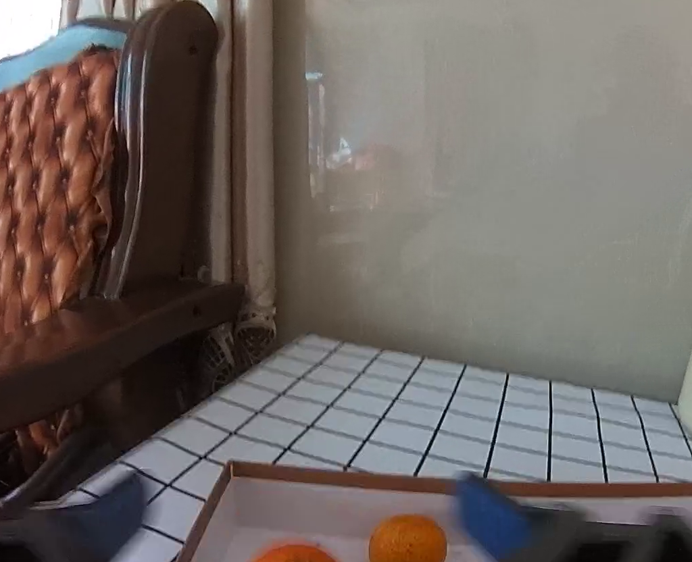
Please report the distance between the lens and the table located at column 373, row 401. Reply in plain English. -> Roughly 43.6 cm from the viewpoint.
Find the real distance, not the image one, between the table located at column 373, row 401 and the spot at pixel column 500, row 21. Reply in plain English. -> Roughly 42.4 cm.
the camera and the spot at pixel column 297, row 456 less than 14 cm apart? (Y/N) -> N
